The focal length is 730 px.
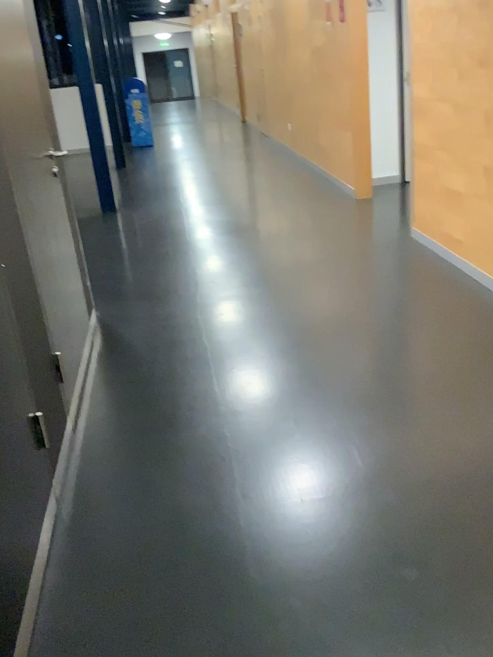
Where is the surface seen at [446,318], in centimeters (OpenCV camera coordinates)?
(104, -5, 375)

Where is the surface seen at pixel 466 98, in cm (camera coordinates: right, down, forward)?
(124, -129, 407)

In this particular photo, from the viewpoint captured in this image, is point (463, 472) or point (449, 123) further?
point (449, 123)

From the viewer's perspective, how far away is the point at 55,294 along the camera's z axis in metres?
3.20

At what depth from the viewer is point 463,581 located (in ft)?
6.42

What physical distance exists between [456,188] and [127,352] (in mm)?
2204

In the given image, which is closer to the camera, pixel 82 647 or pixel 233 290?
pixel 82 647

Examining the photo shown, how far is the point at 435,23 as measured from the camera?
4.40 metres

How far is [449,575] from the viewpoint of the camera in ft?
6.52

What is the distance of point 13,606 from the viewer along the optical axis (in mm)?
1819

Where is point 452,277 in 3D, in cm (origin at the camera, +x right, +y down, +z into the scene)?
(126, -31, 439)

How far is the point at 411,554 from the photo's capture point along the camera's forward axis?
6.84ft

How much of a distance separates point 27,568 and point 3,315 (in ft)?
2.39

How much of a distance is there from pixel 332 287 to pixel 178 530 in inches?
93.2

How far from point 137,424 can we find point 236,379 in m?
0.54

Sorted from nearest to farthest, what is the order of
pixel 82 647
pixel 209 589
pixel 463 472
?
pixel 82 647 → pixel 209 589 → pixel 463 472

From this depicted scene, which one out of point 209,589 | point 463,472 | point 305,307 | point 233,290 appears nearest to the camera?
point 209,589

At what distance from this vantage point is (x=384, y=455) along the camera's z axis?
103 inches

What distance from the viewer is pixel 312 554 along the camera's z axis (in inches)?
84.0

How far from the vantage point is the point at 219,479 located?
257 cm

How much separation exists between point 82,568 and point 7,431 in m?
0.51

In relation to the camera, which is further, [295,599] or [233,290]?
[233,290]

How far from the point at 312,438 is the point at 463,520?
729 millimetres
